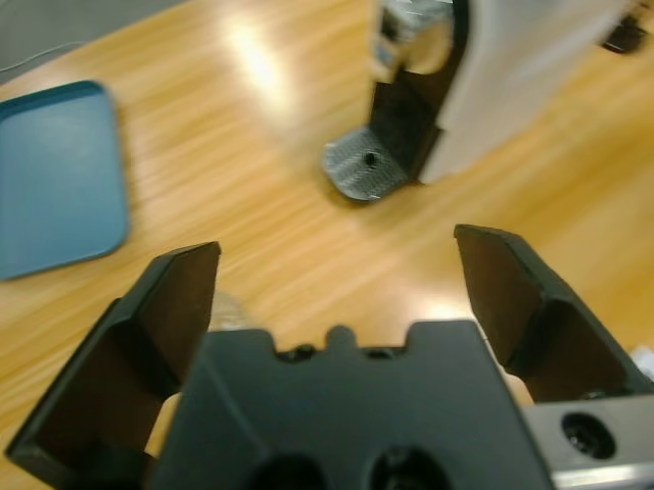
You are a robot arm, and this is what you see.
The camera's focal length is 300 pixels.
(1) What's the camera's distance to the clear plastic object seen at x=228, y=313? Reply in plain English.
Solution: Roughly 31.3 cm from the viewpoint.
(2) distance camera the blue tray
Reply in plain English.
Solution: Around 34.1 cm.
